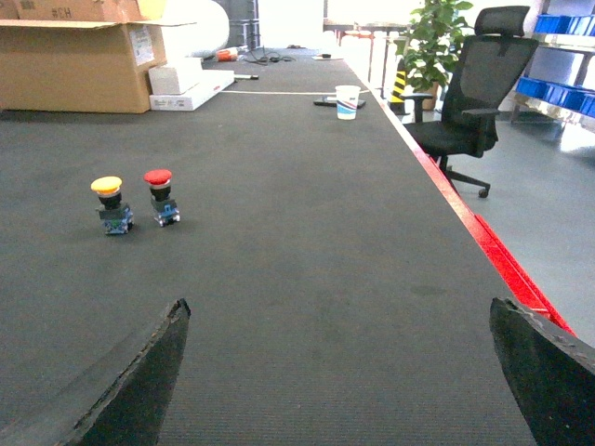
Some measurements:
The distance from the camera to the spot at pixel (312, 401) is 0.324 meters.
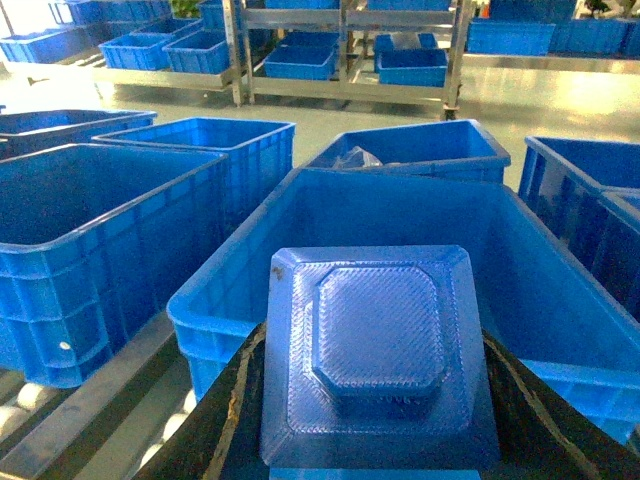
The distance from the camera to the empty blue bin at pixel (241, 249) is 0.380 meters.
